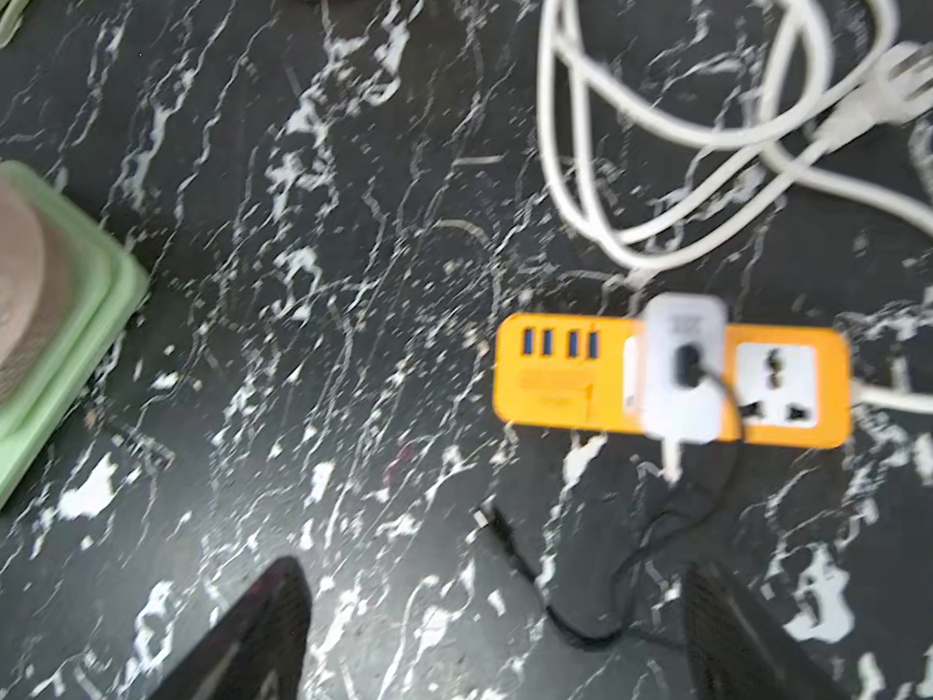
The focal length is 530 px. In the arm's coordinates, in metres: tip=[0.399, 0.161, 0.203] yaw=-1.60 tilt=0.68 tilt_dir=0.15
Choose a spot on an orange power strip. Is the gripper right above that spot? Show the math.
Orange power strip: pixel (564, 361)
Going straight down, the gripper lands at: (551, 463)
Gap right in the image: about 0.008 m
Gap up in the image: about 0.047 m
Image right, in the arm's axes = (cos(yaw), sin(yaw)) = (cos(-1.60), sin(-1.60)) = (-0.029, -1.000)
Image up, in the arm's axes = (-sin(yaw), cos(yaw)) = (1.000, -0.029)
Move = gap right * image right + gap up * image up = 0.008 * (-0.029, -1.000) + 0.047 * (1.000, -0.029) = (0.047, -0.009) m
New position = tip + move = (0.399, 0.161) + (0.047, -0.009) = (0.446, 0.152) m
Length of the move = sqrt(0.047^2 + (-0.009)^2) = 0.048 m
Lined up (within 0.02 m)? 0.048 >= 0.02, so no
